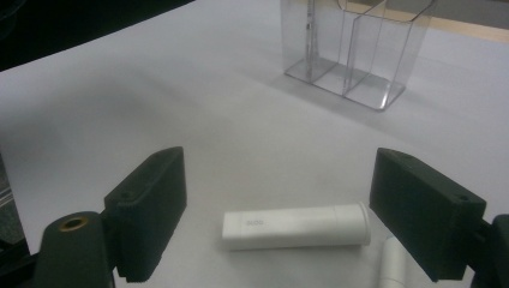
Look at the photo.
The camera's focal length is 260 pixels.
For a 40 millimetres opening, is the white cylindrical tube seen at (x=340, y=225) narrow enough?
Yep.
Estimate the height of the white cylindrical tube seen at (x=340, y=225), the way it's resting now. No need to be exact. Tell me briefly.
It's 26 millimetres tall.
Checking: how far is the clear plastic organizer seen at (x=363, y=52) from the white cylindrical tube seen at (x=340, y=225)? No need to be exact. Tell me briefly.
About 154 millimetres, straight-line.
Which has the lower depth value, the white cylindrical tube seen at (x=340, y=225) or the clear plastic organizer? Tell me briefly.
The white cylindrical tube.
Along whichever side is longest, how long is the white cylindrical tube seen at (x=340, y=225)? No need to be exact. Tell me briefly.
I'd say 87 millimetres.
